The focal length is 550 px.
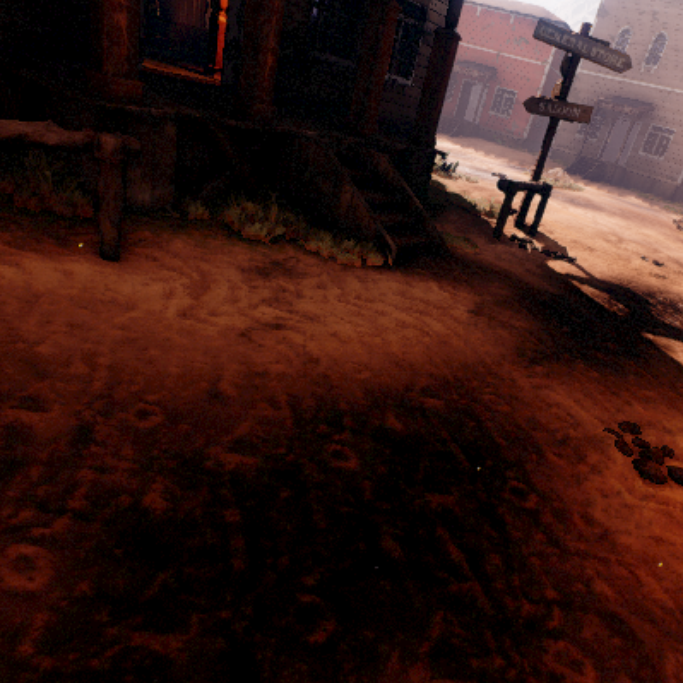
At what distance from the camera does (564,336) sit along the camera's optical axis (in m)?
5.29

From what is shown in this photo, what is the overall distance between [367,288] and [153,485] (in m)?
3.33

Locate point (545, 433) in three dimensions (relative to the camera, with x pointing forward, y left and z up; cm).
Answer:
(345, -135, -62)

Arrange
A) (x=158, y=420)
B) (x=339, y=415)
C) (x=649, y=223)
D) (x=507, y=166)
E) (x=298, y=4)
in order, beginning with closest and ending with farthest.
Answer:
(x=158, y=420) → (x=339, y=415) → (x=298, y=4) → (x=649, y=223) → (x=507, y=166)

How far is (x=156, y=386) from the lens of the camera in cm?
312

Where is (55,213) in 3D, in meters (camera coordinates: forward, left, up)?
(5.33, 2.51, 1.11)

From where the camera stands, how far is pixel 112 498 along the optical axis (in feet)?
7.56

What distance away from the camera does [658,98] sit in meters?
28.0

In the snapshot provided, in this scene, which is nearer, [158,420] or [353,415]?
[158,420]

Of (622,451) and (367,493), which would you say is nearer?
(367,493)

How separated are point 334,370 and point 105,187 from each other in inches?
88.5

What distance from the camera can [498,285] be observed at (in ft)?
21.1

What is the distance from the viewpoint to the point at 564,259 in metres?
8.68

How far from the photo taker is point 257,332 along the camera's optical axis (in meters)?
3.93

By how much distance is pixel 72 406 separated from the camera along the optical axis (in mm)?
2820

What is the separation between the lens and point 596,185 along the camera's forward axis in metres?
25.8

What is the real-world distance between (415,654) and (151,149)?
210 inches

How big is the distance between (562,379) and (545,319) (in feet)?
4.92

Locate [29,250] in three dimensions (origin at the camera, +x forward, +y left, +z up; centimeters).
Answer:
(448, 231, 65)

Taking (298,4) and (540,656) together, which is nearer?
(540,656)

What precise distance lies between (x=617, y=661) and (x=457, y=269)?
521cm

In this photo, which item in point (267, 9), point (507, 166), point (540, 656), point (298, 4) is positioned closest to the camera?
point (540, 656)

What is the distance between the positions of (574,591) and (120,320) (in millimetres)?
3087
